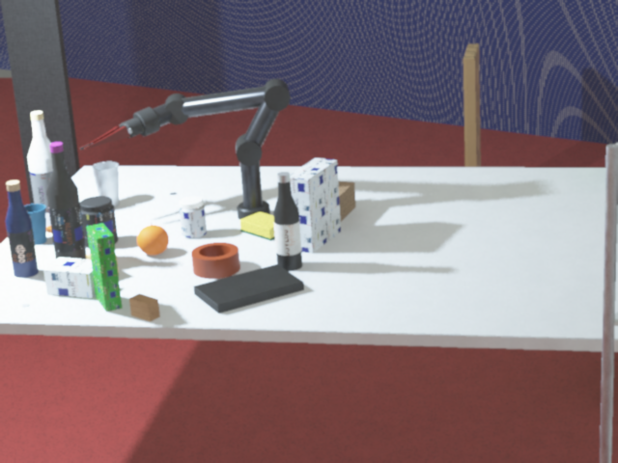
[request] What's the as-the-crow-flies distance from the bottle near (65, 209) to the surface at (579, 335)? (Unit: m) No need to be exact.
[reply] Roughly 1.2 m.
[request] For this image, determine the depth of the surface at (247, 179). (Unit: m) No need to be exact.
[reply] Roughly 3.4 m.
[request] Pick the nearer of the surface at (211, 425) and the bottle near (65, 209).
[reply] The bottle near (65, 209).
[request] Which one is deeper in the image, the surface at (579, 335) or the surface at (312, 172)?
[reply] The surface at (312, 172).
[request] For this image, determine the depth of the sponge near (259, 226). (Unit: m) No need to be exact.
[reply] Roughly 3.3 m.
